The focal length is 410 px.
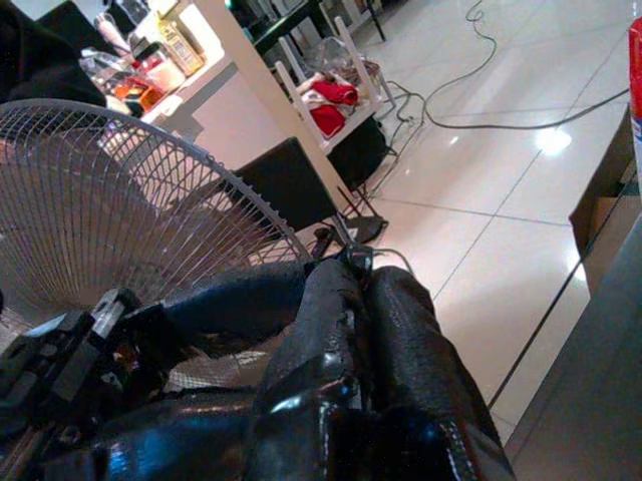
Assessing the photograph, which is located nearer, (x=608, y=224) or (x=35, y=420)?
(x=35, y=420)

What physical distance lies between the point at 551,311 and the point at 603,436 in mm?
686

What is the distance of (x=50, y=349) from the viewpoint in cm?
11.5

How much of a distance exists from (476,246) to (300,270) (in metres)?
1.068

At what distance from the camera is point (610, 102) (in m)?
1.129

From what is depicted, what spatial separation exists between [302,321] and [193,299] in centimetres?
7.9

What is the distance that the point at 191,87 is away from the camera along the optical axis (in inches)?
48.03

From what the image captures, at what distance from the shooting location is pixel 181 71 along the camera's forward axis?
1.244 meters

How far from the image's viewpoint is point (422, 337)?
0.222 feet

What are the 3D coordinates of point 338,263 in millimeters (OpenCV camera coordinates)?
(4, 6, 93)

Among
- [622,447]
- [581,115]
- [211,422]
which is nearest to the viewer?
[211,422]

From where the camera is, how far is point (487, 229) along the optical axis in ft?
3.625

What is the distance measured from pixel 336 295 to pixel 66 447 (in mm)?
94

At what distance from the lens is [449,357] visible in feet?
0.215

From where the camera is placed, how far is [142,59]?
1.216m

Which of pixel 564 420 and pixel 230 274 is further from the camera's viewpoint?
pixel 564 420

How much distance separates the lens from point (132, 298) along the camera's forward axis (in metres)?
0.152

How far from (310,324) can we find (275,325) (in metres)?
0.060

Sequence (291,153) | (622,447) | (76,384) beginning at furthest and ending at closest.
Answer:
(291,153) > (622,447) > (76,384)

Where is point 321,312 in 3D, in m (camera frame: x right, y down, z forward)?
(0.000, 0.013, 0.069)

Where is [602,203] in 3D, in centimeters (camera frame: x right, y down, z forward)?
(52.2, -6.3, 75.2)

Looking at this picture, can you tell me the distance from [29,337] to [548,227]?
109.9cm

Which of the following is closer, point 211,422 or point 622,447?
point 211,422
